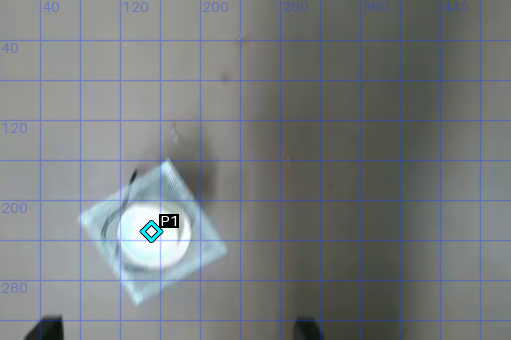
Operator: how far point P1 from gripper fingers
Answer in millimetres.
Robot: 279
